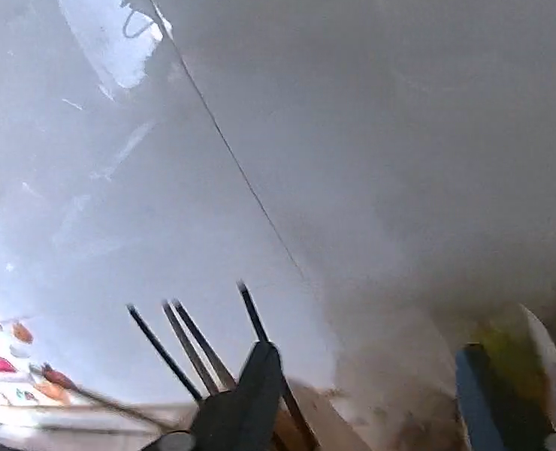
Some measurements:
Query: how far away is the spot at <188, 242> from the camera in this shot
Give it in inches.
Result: 12.9 in.
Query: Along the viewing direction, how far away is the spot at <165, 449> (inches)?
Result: 2.9 in.
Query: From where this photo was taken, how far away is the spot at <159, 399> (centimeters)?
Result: 50.6 cm.
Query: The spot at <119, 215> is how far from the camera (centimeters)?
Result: 32.8 cm.
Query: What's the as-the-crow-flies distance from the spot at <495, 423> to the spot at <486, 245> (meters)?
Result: 0.218 m.
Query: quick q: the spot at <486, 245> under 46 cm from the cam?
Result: Yes.
